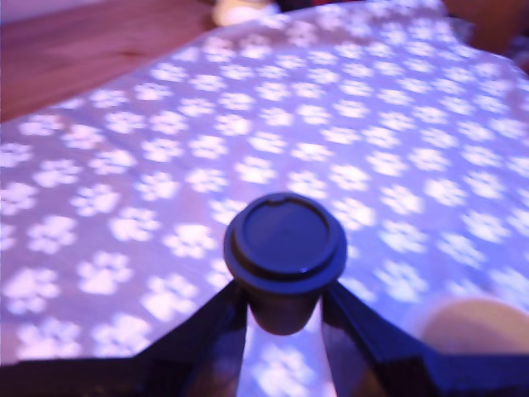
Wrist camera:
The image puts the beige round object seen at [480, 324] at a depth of 7.5 in.
